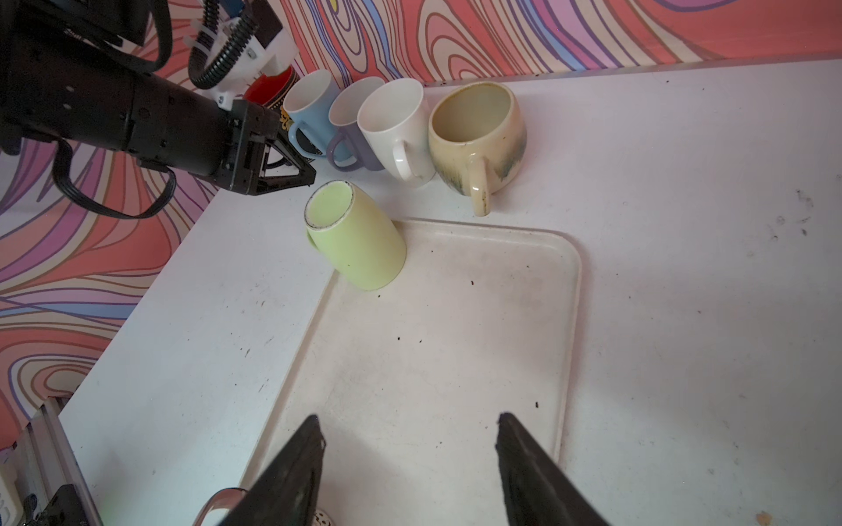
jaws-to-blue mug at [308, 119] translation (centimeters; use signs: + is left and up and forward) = (12.9, 6.9, 39.5)
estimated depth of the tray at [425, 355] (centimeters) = 29.1
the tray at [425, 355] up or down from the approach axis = down
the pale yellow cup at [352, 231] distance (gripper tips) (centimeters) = 20.5
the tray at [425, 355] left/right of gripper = right
